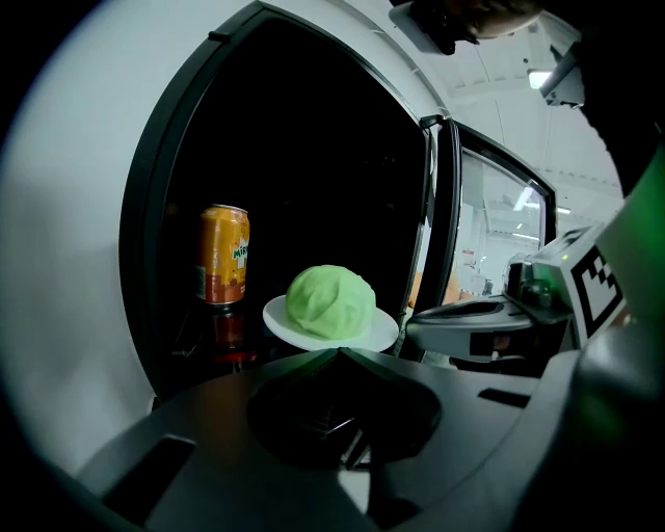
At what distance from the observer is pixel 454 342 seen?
100 mm

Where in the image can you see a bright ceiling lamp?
(538, 77)

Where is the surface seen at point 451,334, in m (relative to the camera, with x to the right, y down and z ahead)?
(0.093, 0.054, 0.102)

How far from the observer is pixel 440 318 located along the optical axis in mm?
116

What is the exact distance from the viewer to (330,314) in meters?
0.137

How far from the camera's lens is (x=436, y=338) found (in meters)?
0.112

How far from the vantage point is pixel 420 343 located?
0.126 meters

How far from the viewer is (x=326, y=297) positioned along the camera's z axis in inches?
5.51

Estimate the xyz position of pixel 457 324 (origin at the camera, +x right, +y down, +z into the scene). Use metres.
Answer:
(0.096, 0.046, 0.100)

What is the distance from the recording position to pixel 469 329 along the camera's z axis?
0.091m

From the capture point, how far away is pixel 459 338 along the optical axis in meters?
0.096
